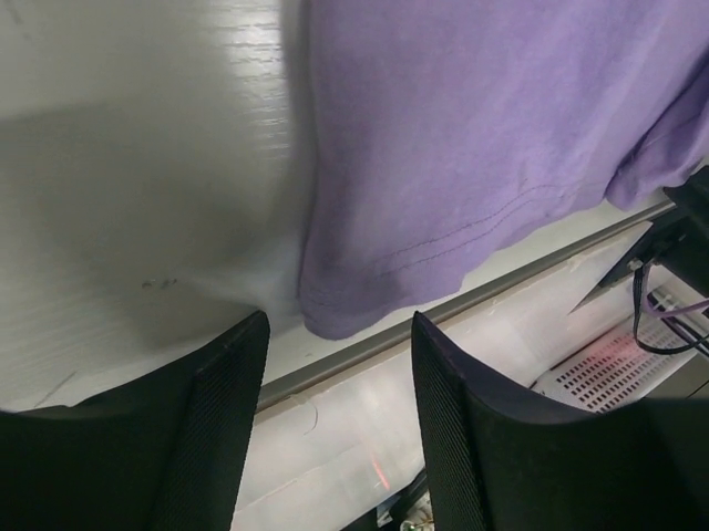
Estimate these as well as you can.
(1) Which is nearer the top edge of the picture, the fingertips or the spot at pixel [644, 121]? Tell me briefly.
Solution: The spot at pixel [644, 121] is nearer the top of the picture than the fingertips.
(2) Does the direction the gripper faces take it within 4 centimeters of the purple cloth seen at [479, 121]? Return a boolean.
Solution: false
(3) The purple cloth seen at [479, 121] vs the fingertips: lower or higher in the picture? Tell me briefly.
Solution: The purple cloth seen at [479, 121] is higher in the picture.
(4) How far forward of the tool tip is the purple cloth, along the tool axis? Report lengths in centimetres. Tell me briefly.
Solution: The purple cloth: 3.0 centimeters.
